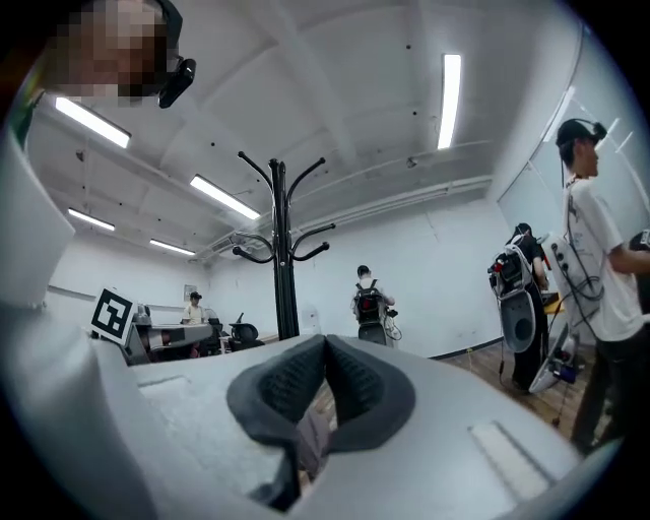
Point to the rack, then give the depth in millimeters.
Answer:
(282,264), 412 millimeters

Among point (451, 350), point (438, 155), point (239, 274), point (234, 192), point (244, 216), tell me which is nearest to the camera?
point (451, 350)

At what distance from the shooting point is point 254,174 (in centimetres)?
265.7

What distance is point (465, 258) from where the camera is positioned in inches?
85.35

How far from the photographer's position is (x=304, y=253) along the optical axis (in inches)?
140.68

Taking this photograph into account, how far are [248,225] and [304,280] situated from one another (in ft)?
6.551

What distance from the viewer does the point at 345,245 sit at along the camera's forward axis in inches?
126.01

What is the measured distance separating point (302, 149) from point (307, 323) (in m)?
3.318

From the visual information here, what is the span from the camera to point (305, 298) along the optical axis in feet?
10.612

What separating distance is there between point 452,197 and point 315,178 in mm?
2936

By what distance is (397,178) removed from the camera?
285.0 centimetres

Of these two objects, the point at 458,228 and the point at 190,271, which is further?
the point at 190,271

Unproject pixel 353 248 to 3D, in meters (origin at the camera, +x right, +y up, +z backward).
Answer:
(0.571, 0.204, -3.106)

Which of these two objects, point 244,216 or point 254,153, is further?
point 244,216

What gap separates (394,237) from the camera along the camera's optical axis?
111.35 inches

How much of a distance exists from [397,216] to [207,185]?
10.889 ft

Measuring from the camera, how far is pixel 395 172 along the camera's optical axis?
275.2 centimetres

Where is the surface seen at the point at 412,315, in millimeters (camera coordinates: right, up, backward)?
(1500, -990, -2353)
